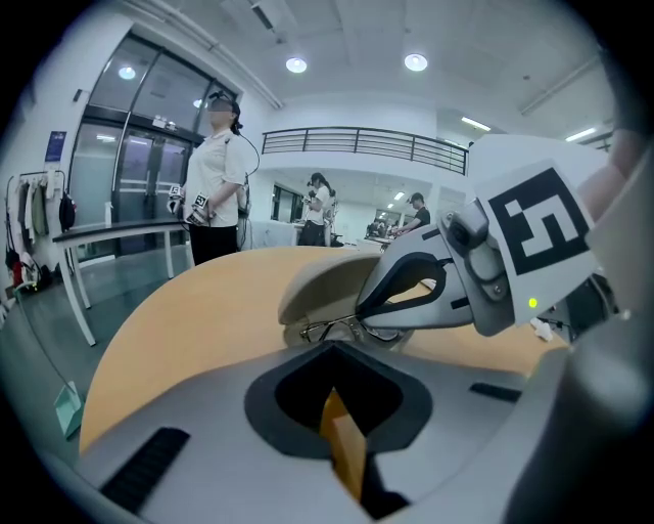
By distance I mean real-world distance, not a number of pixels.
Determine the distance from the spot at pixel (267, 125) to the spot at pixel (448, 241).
5.78 m
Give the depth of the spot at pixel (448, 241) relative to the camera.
0.11 m
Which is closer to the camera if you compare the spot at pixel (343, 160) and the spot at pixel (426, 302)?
the spot at pixel (426, 302)
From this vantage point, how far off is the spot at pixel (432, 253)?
0.12 m
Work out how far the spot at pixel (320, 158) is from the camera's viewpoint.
3.43 m
